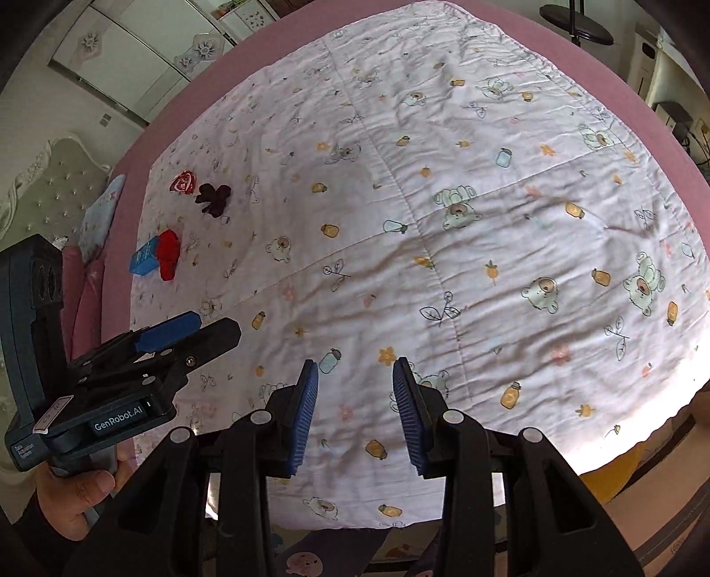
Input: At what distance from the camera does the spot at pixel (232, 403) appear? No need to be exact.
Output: 31 centimeters
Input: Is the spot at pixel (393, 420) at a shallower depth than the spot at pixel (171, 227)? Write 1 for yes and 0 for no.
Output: 1
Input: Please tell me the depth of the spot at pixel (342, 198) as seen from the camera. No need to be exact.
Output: 32 centimeters
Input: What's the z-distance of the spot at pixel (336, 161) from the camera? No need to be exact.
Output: 34 centimeters
